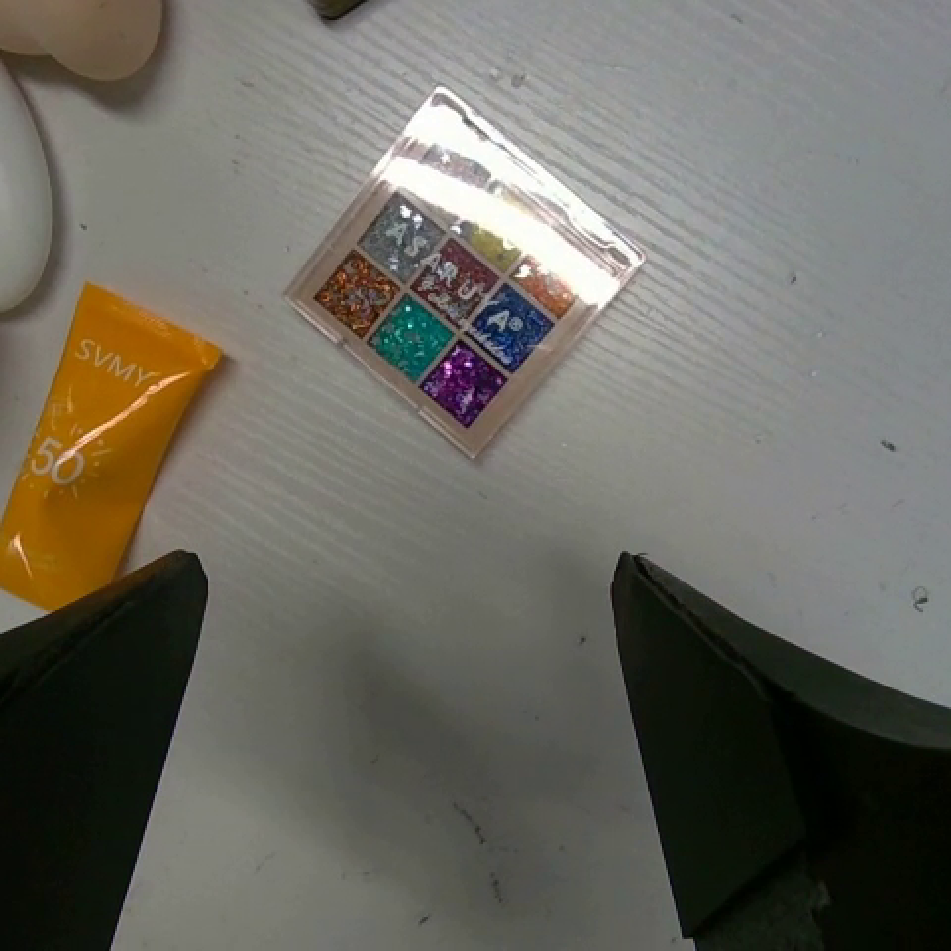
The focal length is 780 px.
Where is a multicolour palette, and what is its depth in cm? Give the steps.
Pixel: (464, 268)
Edges: (374, 373), (544, 171)
Size in pixels = √((544 − 374)² + (373 − 171)²) = 264 px
Actual size ≈ 7.1 cm
Distance = focal length × actual size / size in pixels = 780 × 7.1 / 264 = 21.0 cm
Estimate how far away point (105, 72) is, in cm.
20.0
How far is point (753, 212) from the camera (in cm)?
20.5
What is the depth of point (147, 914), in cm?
25.3
